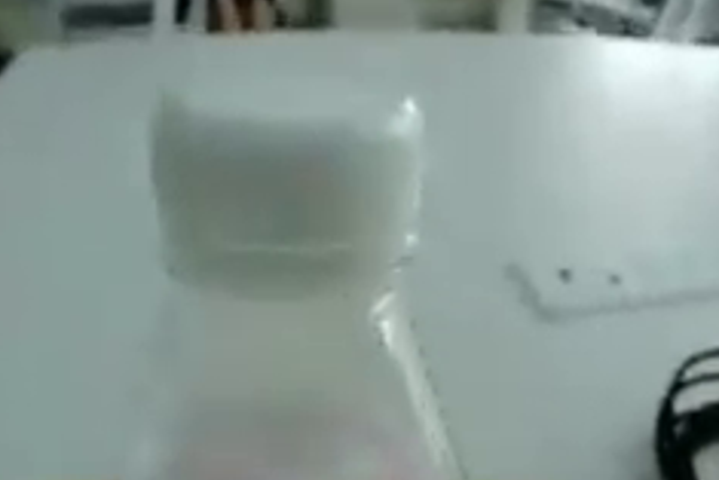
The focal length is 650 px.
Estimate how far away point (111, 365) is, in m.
0.30
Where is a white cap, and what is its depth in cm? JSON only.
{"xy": [286, 175], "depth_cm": 6.3}
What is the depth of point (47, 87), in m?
0.67
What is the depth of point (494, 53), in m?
0.78
